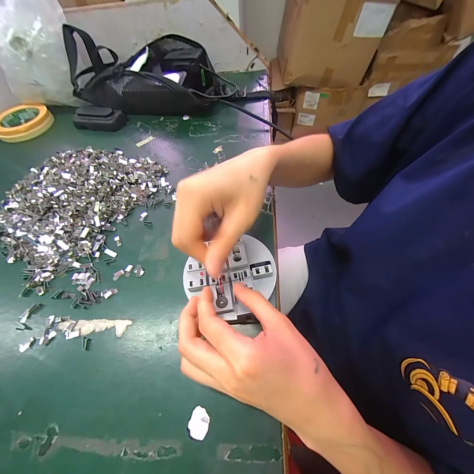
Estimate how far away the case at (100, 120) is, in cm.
44.9
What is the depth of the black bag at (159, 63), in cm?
46.2
